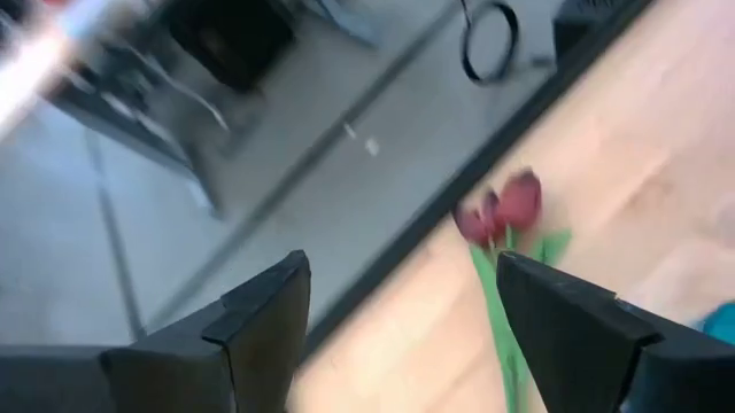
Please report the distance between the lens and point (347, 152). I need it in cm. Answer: Roughly 167.7 cm.
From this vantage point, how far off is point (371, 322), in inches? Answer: I'd estimate 14.8 in.
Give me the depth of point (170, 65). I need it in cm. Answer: Point (170, 65) sits about 220.3 cm away.
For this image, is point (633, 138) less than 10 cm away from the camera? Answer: No.
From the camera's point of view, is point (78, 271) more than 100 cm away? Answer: Yes.
